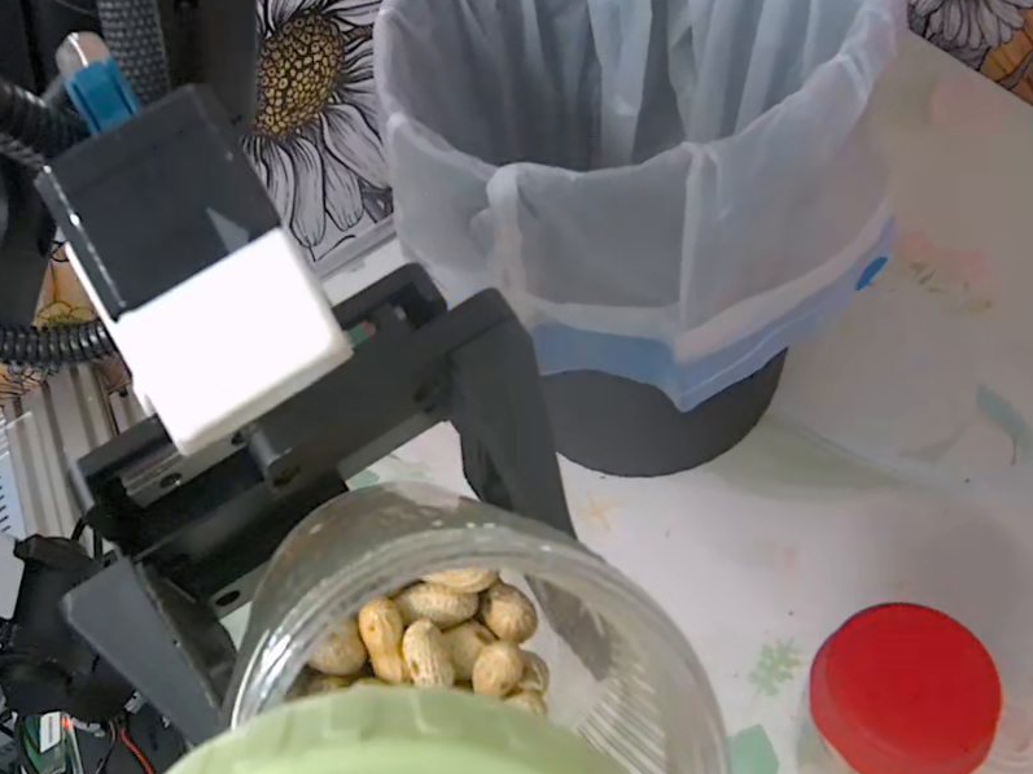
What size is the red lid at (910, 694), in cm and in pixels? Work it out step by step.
Real span ~ 7.2 cm
Edges: (845, 760), (971, 634)
Apparent span = sqrt((971 - 845)**2 + (760 - 634)**2) = 178 px
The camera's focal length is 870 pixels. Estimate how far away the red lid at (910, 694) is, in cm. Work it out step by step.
Distance = focal length * real span / apparent span = 870 * 7.2 / 178 = 35.2 cm
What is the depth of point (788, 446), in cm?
56.5
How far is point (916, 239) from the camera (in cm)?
61.1
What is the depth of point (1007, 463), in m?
0.522
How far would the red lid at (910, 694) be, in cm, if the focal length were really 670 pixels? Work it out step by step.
Distance = focal length * real span / apparent span = 670 * 7.2 / 178 = 27.1 cm
